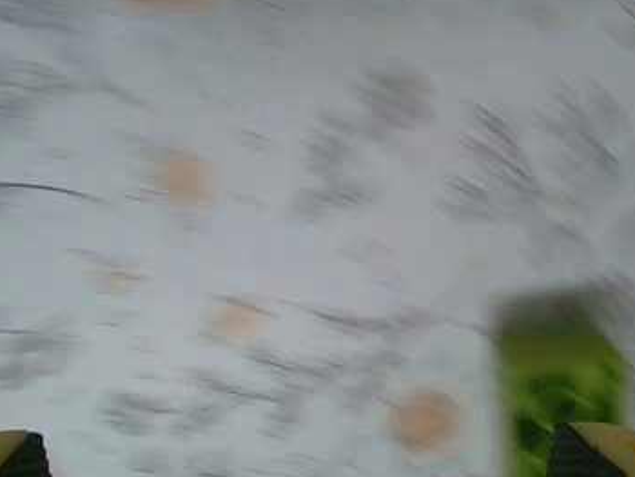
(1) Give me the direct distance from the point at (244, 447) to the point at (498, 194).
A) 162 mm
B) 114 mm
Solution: B)
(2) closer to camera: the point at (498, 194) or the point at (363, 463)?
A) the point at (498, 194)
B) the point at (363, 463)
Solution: A)
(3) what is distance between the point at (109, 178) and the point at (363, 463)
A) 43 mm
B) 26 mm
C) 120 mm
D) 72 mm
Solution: C)
